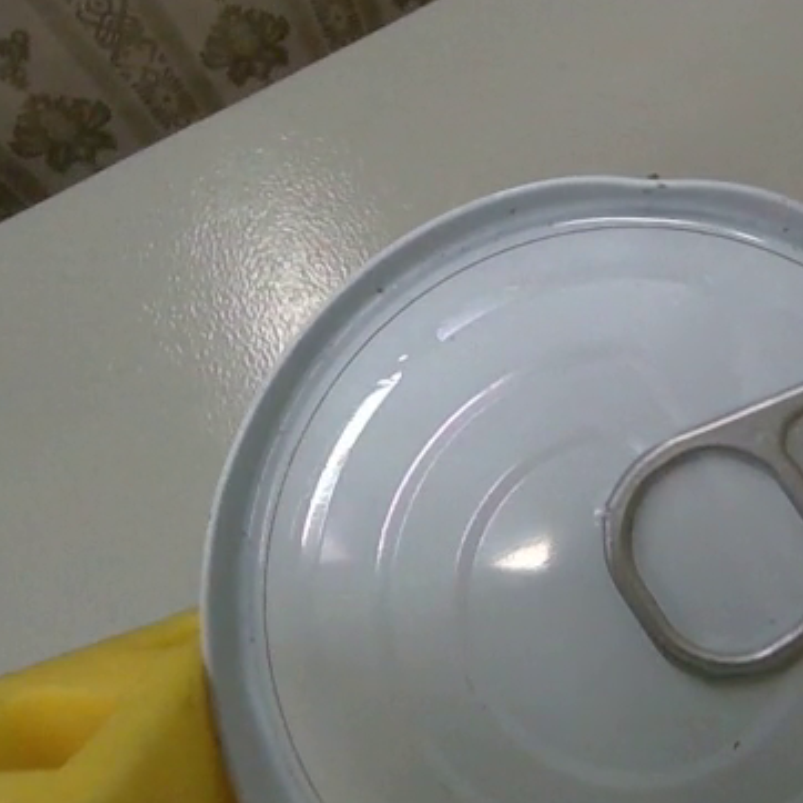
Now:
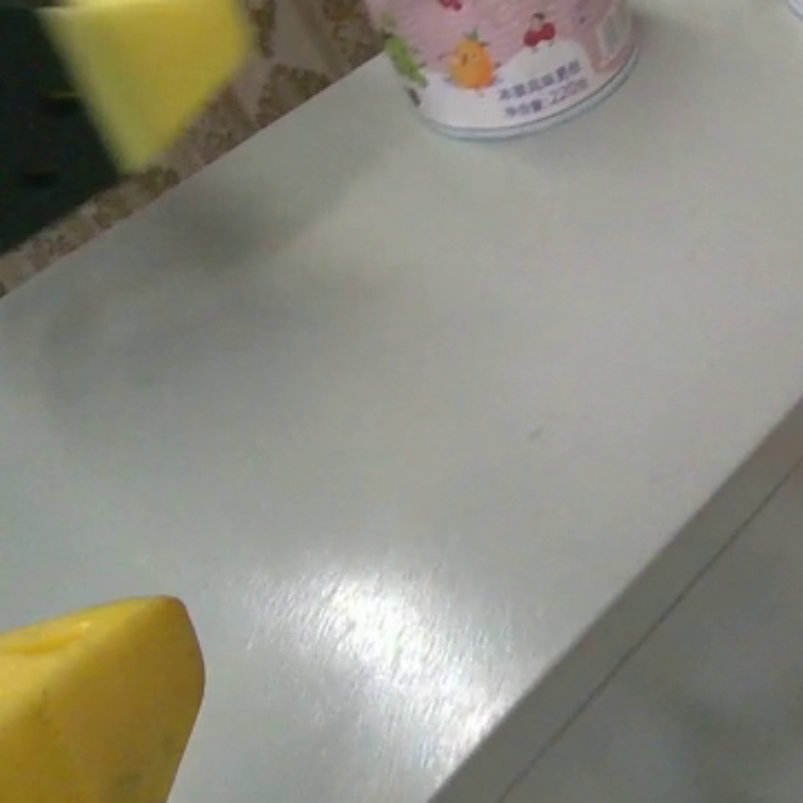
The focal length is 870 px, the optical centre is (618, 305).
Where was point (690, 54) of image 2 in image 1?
out of view
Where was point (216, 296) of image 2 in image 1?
hidden
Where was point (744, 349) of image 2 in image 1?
out of view
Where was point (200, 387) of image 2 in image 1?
hidden
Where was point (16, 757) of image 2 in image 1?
on the gripper
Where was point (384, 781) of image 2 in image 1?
out of view
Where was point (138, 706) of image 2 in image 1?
on the gripper
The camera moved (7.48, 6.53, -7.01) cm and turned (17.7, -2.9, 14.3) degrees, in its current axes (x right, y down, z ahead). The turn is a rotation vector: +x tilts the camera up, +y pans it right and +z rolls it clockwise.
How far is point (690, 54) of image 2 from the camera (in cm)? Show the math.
Match in image 1: out of view, so can't triangulate
Depth by eye ≈ 26.3 cm
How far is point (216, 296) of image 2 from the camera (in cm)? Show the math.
Match in image 1: hidden, so can't triangulate
Depth by eye ≈ 23.1 cm
